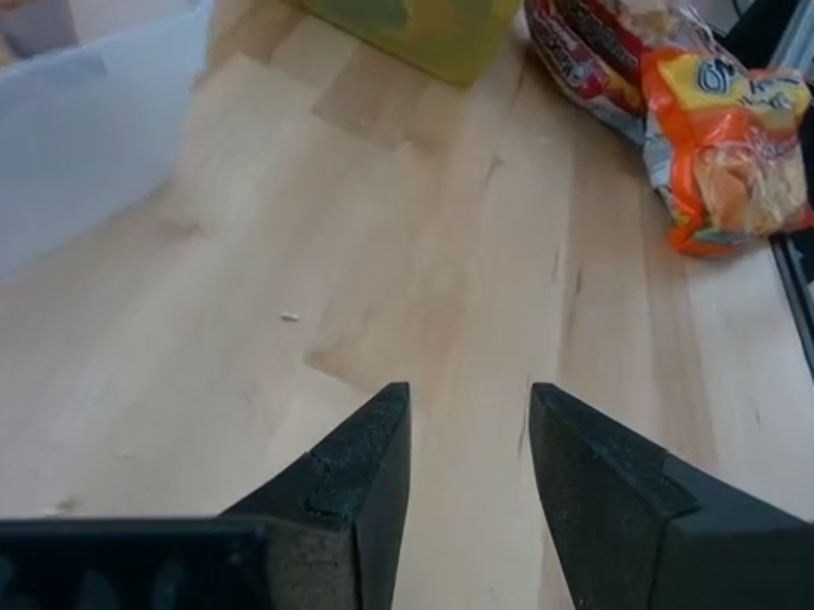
Query: Suppose the packet seen at column 728, row 109 moved straight down the image without any sideways drift. Would it end up in the right half of the frame?
Result: yes
Query: Which side edge of the image, right or left, would the packet seen at column 728, row 109 reach first if pushed sideways along the shortest route out?
Result: right
